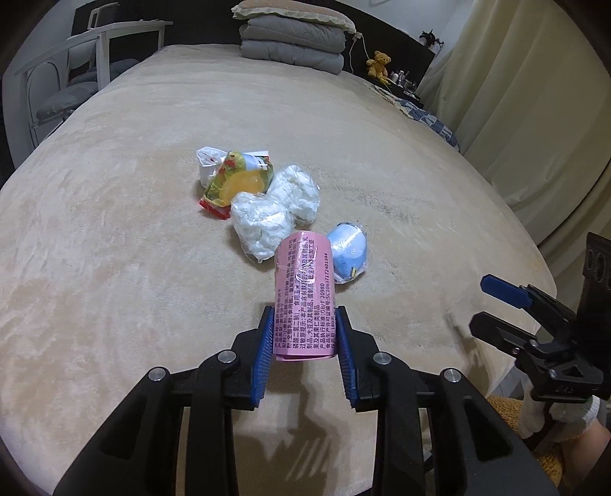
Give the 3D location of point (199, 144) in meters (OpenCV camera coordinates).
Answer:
(-0.137, -0.142, 0.258)

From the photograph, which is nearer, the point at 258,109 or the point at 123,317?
the point at 123,317

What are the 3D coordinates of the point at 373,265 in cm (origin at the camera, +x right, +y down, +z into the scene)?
(6.9, 1.0, 23.6)

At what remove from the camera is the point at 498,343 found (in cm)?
10.8

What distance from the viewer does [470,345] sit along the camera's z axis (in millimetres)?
222

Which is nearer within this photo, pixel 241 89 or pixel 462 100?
pixel 241 89

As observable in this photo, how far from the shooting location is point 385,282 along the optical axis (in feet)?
0.749

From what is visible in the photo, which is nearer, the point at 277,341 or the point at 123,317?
the point at 277,341

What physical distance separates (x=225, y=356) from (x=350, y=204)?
24.2 cm

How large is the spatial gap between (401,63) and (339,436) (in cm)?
231.9

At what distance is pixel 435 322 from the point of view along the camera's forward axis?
0.221 m

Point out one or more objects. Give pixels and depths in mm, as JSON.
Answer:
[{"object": "blue-and-white packet", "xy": [349, 253], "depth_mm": 202}, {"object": "pink printed wrapper", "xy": [304, 293], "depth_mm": 107}, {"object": "beige bed", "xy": [114, 267], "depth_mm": 145}, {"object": "yellow-green snack bag", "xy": [236, 183], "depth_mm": 189}]

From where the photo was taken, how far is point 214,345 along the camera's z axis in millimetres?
146

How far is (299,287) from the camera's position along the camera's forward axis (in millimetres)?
109

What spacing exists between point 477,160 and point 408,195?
1.330 m

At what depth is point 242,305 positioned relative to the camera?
0.171 meters

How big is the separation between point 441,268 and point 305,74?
3.069ft

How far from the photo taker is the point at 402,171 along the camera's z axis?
39.4 centimetres
